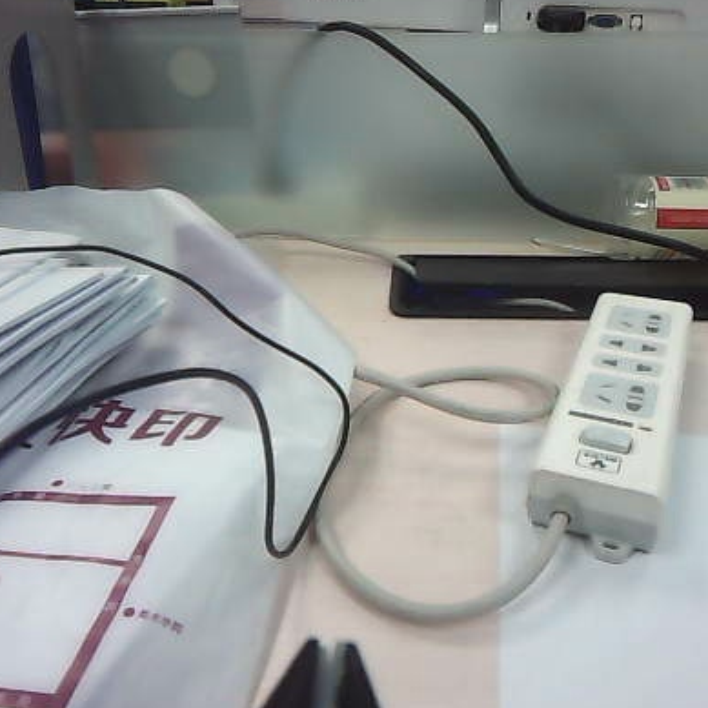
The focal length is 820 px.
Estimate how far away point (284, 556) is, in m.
0.33
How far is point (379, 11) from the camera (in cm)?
81.8
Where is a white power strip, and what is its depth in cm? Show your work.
Pixel: (606, 448)
Edges: (555, 409), (672, 439)
Size in pixels = √((672 − 555)² + (439 − 409)²) = 121 px
Actual size ≈ 5.3 cm
Distance = focal length × actual size / size in pixels = 820 × 5.3 / 121 = 35.9 cm
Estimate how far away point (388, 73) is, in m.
0.63
